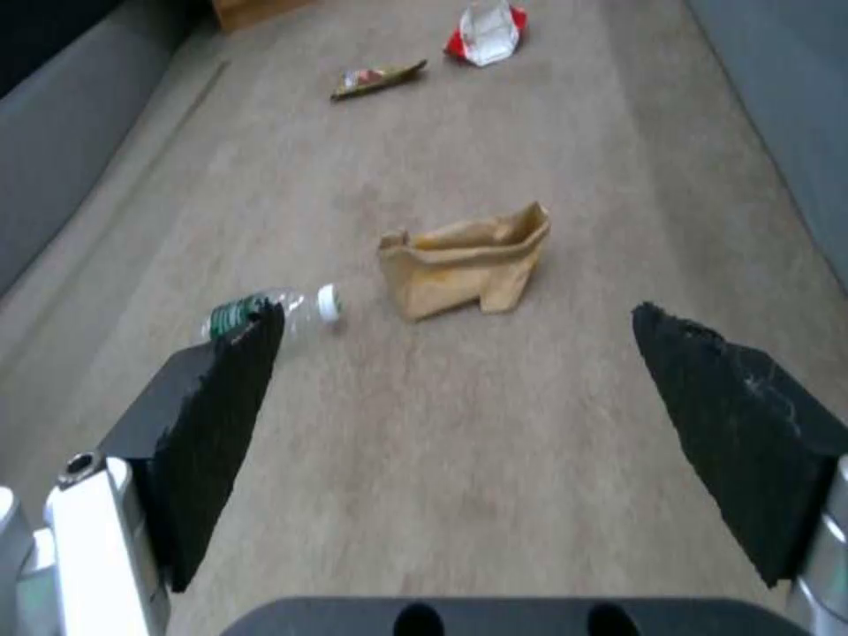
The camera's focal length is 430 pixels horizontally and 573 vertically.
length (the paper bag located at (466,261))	171 millimetres
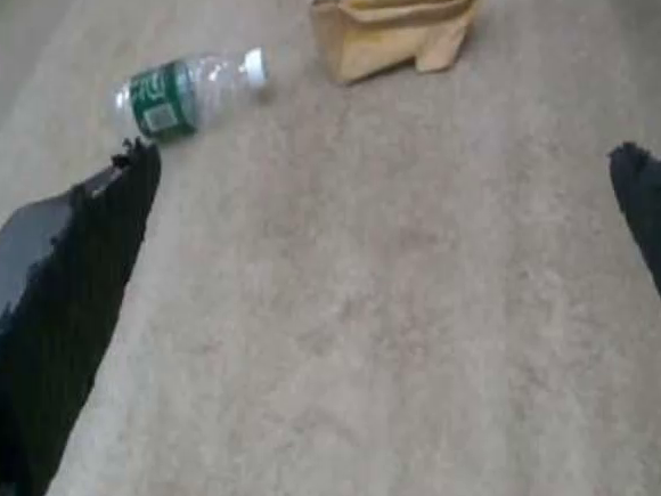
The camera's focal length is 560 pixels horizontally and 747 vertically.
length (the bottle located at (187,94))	181 millimetres
